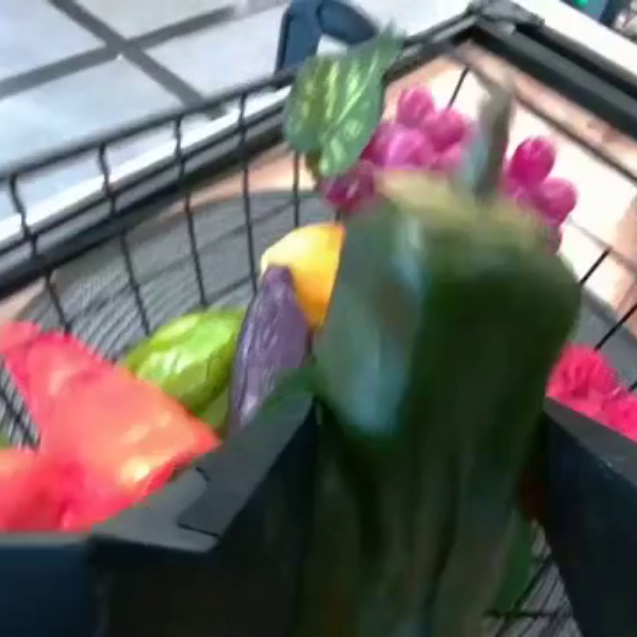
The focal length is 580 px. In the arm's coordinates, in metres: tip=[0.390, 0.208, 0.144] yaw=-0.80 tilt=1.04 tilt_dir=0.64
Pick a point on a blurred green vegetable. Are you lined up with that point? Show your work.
Blurred green vegetable: at (439, 337)
Spot straight below the gripper: (431, 424)
Error right in the picture ~ -0.008 m
Error up in the picture ~ -0.004 m
Picture right, in the arm's axes = (cos(yaw), sin(yaw)) = (cos(-0.80), sin(-0.80)) = (0.697, -0.717)
Picture up, in the arm's axes = (-sin(yaw), cos(yaw)) = (0.717, 0.697)
Move = error right * picture right + error up * picture up = -0.008 * (0.697, -0.717) + (-0.004) * (0.717, 0.697) = (-0.008, 0.003) m
Target = tip + move = (0.390, 0.208) + (-0.008, 0.003) = (0.382, 0.211) m
Length of the move = sqrt((-0.008)**2 + 0.003**2) = 0.009 m
Lined up (within 0.02 m)? 0.009 < 0.02, so yes
